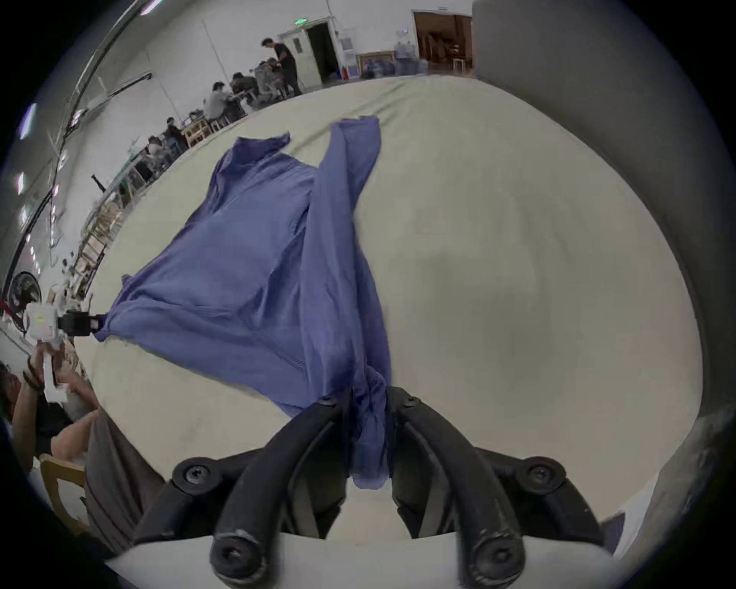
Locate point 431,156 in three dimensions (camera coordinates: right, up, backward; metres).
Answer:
(0.082, 0.177, -0.236)

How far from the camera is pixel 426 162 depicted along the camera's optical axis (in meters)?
0.231

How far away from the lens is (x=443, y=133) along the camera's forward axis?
270 millimetres

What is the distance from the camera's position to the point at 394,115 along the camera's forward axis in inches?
13.48

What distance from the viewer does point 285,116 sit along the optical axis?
0.519 metres

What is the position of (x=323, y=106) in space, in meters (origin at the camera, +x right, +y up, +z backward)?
(-0.134, 0.567, -0.486)

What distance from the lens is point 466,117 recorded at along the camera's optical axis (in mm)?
305

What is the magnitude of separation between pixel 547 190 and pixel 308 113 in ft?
2.046

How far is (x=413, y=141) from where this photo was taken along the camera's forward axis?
26.5 centimetres

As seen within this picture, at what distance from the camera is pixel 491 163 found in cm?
21.6

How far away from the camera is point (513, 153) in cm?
22.4

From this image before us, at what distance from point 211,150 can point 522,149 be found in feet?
3.195

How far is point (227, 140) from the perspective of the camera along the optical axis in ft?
1.874

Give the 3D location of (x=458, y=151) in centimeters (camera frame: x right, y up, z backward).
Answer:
(12.1, 19.1, -23.5)
